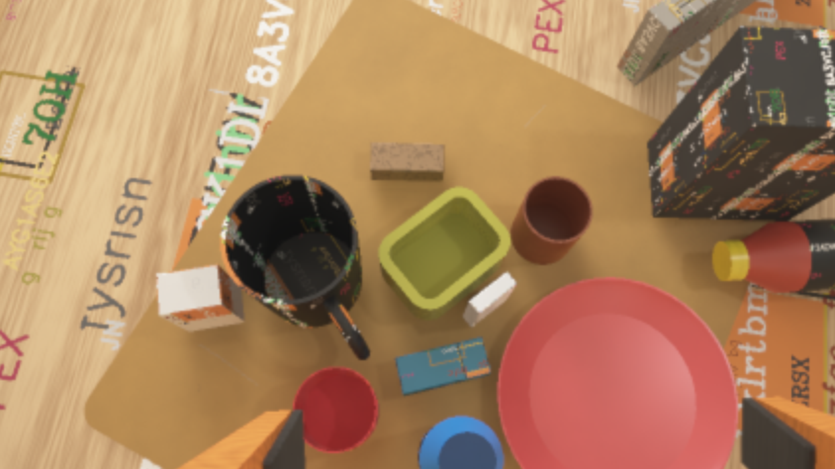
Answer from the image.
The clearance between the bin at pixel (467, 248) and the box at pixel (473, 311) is 0.4 inches.
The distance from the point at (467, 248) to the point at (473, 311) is 2.8 inches.
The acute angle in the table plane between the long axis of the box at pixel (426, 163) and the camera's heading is 88°.
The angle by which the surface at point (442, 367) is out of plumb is 90°.
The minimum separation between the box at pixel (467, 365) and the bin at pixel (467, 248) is 0.9 inches.
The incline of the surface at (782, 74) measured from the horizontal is 0°.
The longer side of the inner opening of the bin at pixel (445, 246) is 2.8 inches.
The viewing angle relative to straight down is 17°.
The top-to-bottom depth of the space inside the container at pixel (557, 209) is 2.2 inches.
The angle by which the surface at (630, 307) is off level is 24°.
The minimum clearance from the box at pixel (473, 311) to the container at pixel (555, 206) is 1.3 inches.
